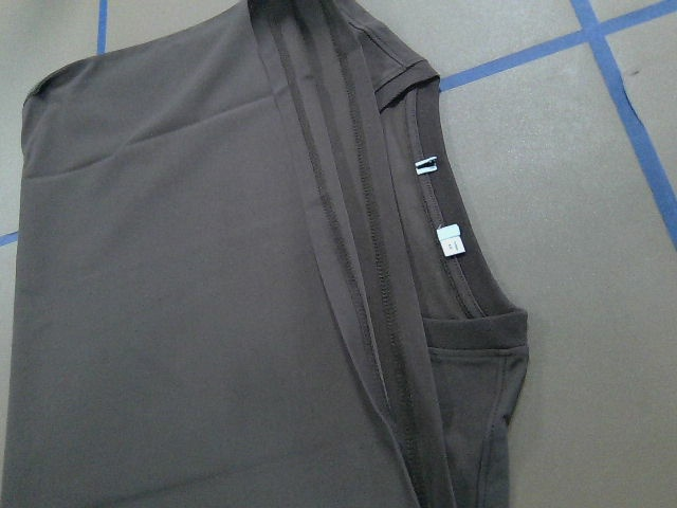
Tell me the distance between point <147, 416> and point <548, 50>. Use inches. ~14.2 in.
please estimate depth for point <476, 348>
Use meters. ~0.274 m.
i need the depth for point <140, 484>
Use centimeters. ~32.0 cm.
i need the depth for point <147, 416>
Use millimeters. ~334 mm.
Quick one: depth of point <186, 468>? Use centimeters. ~31.2 cm.
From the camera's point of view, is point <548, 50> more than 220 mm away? Yes.
